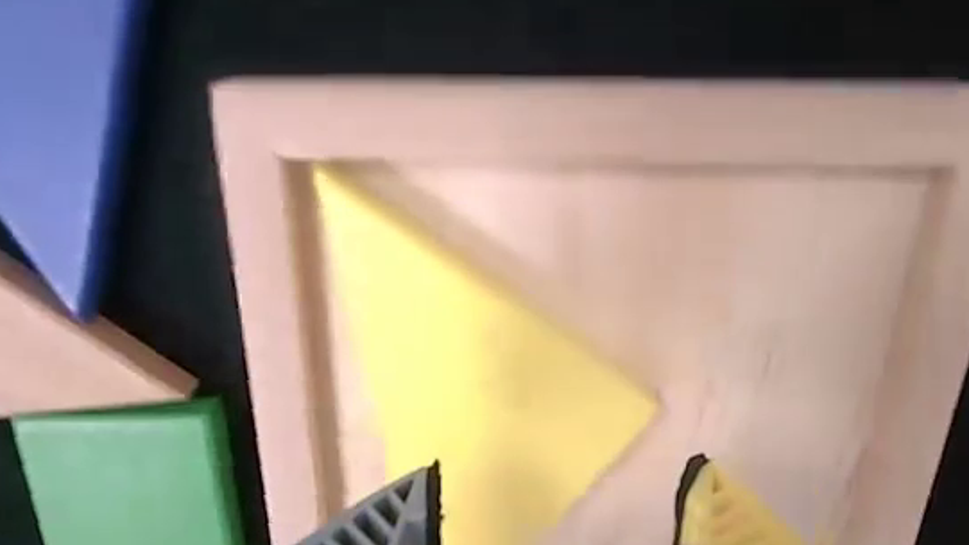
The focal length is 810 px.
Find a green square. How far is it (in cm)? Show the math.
Position in the image: (131, 486)
Opposite edges: (35, 506), (233, 486)
Size in the image = sqrt((233 - 35)**2 + (506 - 486)**2) = 199 px
True size ~ 3.7 cm
Depth = focal length * true size / size in the image = 810 * 3.7 / 199 = 15.1 cm
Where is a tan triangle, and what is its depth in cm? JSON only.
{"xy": [40, 361], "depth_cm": 14.0}
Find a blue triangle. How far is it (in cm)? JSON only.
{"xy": [31, 40], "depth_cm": 11.8}
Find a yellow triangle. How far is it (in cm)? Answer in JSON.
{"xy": [482, 388], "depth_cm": 14.5}
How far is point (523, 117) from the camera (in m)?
0.122
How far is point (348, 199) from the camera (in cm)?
13.0
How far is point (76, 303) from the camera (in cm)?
13.6
